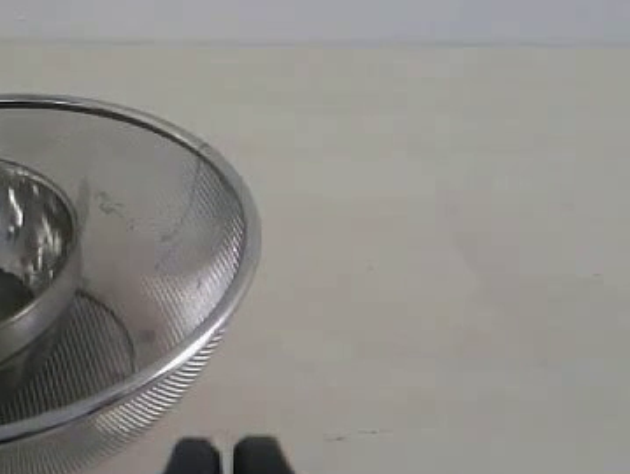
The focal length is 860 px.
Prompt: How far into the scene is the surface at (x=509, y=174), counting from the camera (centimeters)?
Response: Around 46.7 centimeters

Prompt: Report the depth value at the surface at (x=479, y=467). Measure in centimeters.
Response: Around 29.6 centimeters

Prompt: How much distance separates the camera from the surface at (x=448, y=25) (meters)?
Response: Around 0.604 meters

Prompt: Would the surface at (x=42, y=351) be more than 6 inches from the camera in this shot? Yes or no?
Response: Yes

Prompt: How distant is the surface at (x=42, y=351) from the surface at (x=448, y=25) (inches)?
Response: Around 15.9 inches

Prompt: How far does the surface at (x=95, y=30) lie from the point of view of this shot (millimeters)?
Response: Around 587 millimeters

